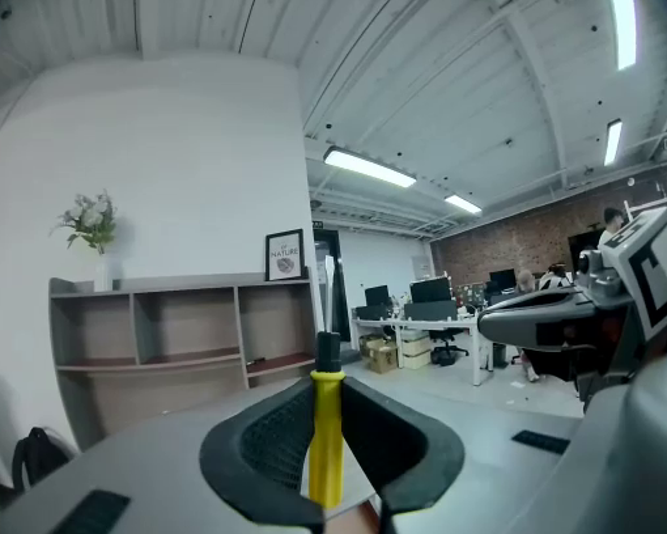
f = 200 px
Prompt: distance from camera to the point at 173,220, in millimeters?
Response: 723

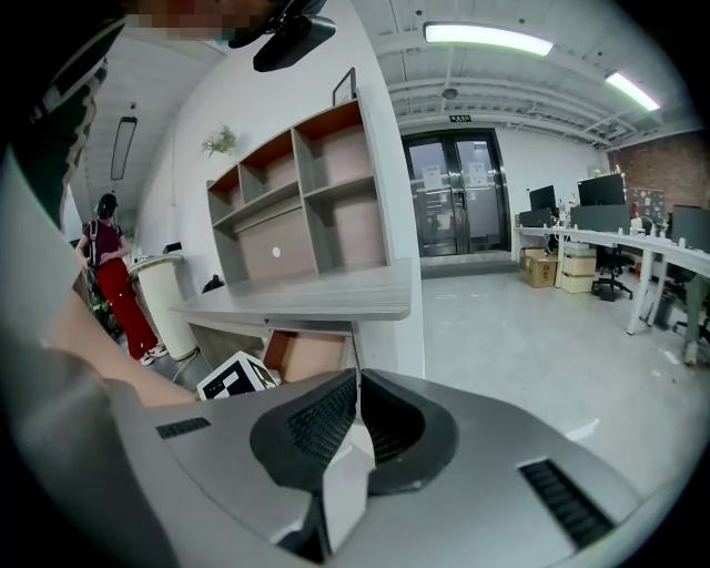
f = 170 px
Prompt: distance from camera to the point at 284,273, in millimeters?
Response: 949

